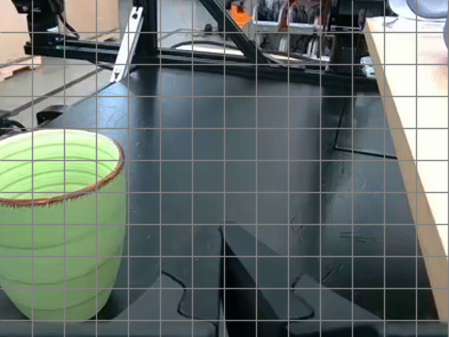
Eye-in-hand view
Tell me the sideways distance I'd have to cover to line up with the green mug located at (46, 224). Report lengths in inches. left by 3.1 inches
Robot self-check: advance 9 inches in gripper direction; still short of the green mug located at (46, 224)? no
